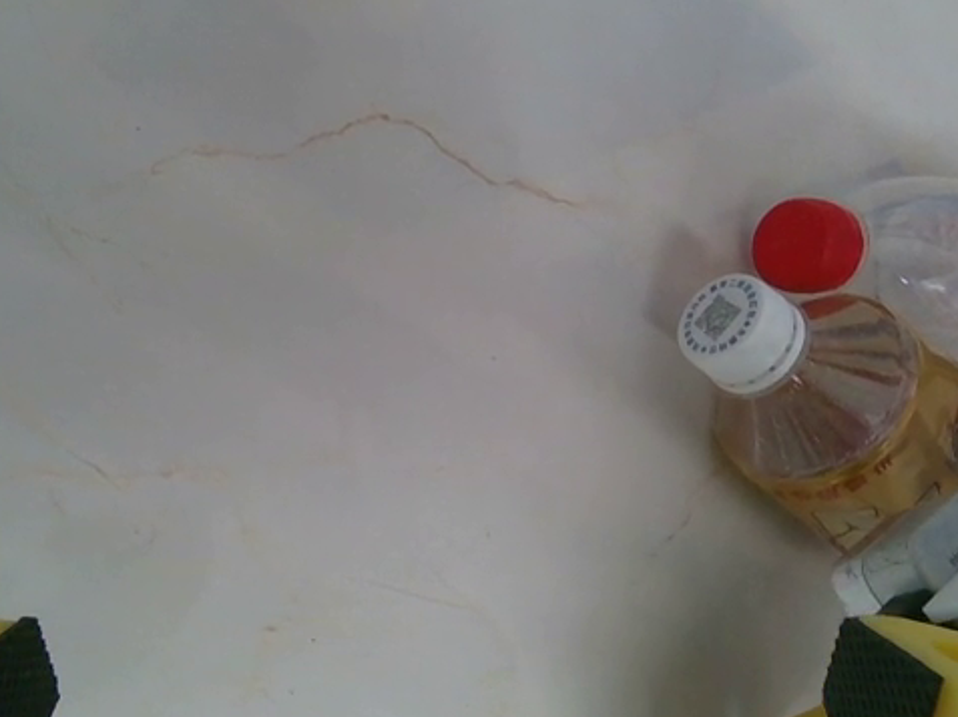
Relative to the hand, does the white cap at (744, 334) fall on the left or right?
Right, as far as I can tell.
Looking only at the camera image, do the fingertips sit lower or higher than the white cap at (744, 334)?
In the camera image, the fingertips appear lower than the white cap at (744, 334).
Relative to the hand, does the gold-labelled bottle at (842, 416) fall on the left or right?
Right, as far as I can tell.
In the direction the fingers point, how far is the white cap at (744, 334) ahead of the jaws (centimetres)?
12.7 centimetres in the pointing direction.
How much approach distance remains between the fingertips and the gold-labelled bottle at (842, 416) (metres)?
Around 0.126 metres to go.
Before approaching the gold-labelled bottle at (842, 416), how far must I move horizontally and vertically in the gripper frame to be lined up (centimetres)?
It's 11.7 centimetres right and 3.8 centimetres down in the gripper's frame.
